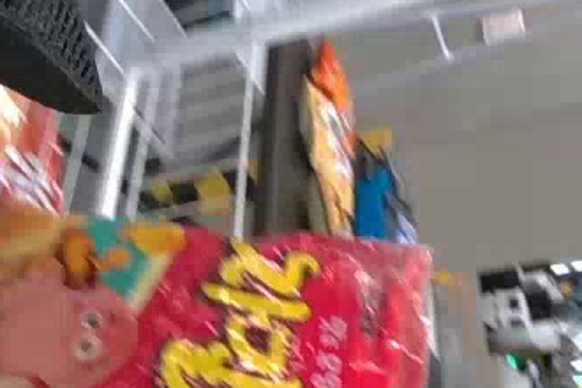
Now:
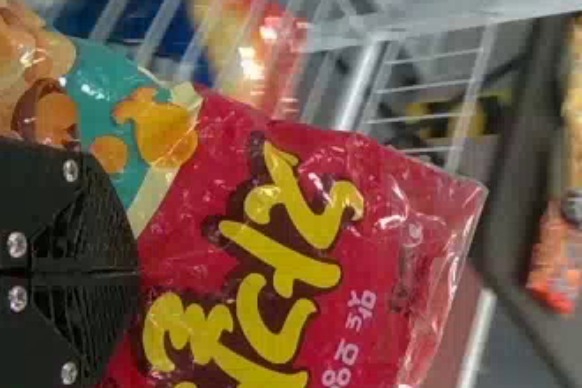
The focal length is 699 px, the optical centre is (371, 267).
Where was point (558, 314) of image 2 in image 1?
hidden
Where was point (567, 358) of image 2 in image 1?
out of view
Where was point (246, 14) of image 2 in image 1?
out of view
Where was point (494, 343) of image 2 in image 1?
out of view
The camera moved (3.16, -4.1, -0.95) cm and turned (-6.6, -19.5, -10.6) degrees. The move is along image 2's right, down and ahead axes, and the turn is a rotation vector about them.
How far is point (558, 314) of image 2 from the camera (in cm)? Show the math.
Same point in image 1: hidden, so can't triangulate
Depth by eye: about 135.1 cm
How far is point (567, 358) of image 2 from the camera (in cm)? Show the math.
Same point in image 1: out of view, so can't triangulate
Depth by eye: about 140.2 cm
